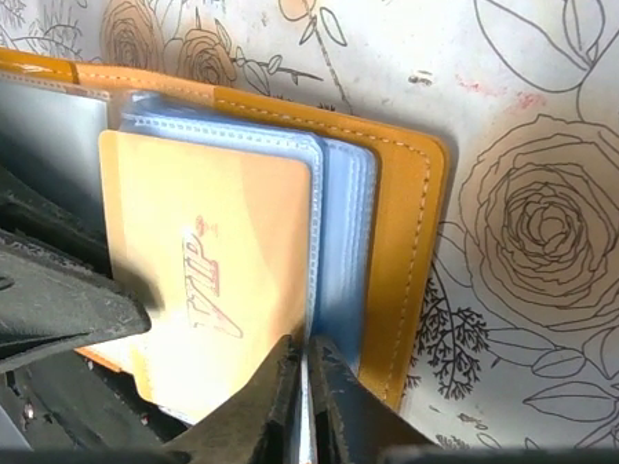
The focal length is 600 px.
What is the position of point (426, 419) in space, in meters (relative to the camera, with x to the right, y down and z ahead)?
(0.027, 0.044, 0.136)

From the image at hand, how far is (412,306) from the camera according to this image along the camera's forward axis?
0.424 ft

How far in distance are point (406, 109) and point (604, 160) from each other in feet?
0.134

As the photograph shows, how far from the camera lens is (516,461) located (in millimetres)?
32

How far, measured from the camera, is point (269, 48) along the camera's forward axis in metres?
0.149

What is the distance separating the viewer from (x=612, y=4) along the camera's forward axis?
0.305 ft

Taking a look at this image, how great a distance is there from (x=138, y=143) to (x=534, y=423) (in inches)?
4.12

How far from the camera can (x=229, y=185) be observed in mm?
132

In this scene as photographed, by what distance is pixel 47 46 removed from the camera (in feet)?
0.782

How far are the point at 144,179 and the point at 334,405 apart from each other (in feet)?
0.248

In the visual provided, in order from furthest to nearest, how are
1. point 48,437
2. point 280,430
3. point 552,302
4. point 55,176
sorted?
point 48,437, point 55,176, point 552,302, point 280,430

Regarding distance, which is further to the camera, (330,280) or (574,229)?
(330,280)

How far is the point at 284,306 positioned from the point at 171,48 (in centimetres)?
8.9

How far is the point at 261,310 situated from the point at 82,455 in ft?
0.352

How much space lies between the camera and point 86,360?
0.931 ft

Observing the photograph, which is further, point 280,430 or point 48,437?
point 48,437

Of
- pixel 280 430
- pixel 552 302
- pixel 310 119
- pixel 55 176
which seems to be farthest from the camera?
pixel 55 176

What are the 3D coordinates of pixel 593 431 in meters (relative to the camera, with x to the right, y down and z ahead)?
(0.053, 0.037, 0.108)

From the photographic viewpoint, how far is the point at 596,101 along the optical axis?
0.097 m

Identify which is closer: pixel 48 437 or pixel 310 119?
pixel 310 119

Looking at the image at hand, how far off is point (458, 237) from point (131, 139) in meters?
0.076

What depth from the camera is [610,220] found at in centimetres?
9.9

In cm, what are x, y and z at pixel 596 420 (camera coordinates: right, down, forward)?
(5.3, 3.5, 10.7)
